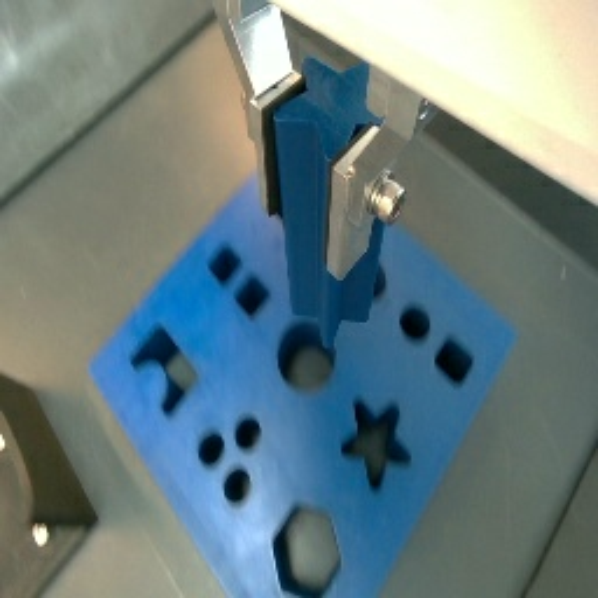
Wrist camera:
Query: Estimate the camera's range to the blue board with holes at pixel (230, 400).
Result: around 10.3in
